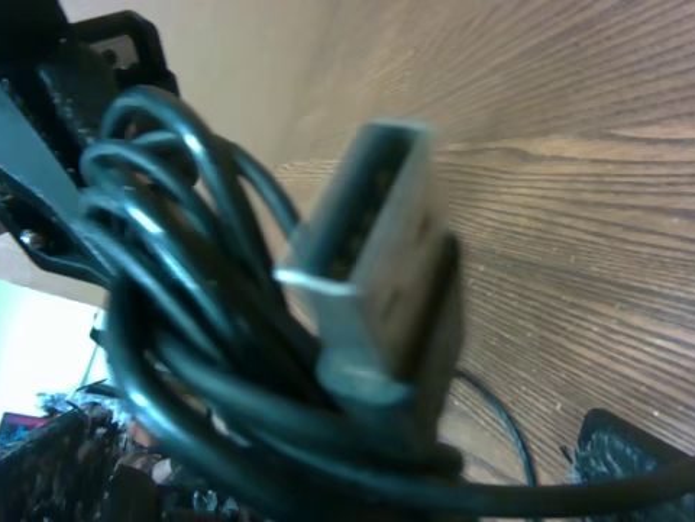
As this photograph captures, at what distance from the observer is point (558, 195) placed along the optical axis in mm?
247

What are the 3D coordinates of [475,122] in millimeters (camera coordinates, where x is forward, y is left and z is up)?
(340, -93, 101)

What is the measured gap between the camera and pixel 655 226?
19.3 centimetres

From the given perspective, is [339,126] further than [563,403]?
Yes

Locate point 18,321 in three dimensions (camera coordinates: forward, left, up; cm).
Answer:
(286.0, 200.4, -36.6)

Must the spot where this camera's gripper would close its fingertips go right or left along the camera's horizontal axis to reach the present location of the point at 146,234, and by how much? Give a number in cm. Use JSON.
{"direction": "left", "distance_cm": 3.0}

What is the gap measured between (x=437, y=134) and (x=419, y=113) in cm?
5.4

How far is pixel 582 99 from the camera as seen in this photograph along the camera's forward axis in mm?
254

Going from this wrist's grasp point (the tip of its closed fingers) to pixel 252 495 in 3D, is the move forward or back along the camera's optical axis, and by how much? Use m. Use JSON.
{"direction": "back", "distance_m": 0.035}

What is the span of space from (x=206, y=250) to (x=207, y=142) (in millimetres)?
17

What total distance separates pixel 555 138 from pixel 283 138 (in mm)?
712

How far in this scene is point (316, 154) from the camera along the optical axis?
695 mm

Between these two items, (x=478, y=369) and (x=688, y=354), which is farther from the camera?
(x=478, y=369)

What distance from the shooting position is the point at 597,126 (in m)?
0.238

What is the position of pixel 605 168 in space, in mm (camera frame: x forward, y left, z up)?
(225, -125, 45)

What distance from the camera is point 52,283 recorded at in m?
0.812

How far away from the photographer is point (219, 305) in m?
0.065

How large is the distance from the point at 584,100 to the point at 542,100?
0.111ft

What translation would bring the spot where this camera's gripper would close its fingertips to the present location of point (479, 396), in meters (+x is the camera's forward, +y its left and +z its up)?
(0.155, -0.070, -0.038)

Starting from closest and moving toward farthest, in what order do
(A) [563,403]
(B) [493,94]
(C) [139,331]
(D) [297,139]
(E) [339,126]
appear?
(C) [139,331] → (A) [563,403] → (B) [493,94] → (E) [339,126] → (D) [297,139]

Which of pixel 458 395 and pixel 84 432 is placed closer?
pixel 84 432

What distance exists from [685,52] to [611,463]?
0.207 metres

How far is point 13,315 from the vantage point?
2.846 m

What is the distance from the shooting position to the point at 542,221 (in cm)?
25.0

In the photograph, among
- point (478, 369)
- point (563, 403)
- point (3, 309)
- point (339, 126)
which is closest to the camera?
point (563, 403)

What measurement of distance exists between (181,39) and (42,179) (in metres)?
0.789

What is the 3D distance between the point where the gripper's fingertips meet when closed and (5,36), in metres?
0.149
